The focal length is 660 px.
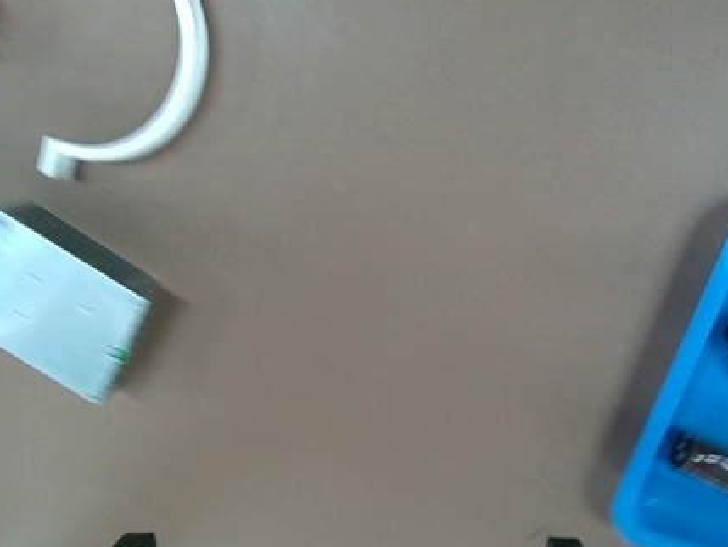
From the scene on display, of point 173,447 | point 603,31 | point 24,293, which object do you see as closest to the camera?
point 603,31

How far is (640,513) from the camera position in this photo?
46.0 centimetres

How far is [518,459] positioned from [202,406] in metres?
0.251

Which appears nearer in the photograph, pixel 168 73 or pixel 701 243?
pixel 701 243

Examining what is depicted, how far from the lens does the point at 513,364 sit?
1.557 feet

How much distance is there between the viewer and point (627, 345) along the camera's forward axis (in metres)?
0.459

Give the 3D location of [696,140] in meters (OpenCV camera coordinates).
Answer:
(0.215, -0.086, 0.421)

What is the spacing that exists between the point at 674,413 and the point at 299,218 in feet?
0.997

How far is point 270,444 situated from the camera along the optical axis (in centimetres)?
52.0

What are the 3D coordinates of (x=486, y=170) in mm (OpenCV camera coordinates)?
(82, -69, 446)

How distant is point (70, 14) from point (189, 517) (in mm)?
393

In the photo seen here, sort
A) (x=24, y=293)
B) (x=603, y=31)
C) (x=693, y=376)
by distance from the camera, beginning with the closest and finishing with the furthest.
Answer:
(x=603, y=31) < (x=693, y=376) < (x=24, y=293)

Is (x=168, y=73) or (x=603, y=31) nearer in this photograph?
(x=603, y=31)

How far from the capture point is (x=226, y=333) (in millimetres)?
503

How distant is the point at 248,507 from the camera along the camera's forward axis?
1.764 ft

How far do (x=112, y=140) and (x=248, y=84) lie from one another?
0.109 metres

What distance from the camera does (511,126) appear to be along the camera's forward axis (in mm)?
437

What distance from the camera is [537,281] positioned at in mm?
458

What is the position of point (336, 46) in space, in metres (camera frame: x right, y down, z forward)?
(-0.017, -0.148, 0.443)

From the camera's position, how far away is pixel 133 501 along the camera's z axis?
21.80 inches

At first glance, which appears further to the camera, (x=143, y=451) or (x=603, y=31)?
(x=143, y=451)

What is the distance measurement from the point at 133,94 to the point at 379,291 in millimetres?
219

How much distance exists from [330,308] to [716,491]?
0.319 m
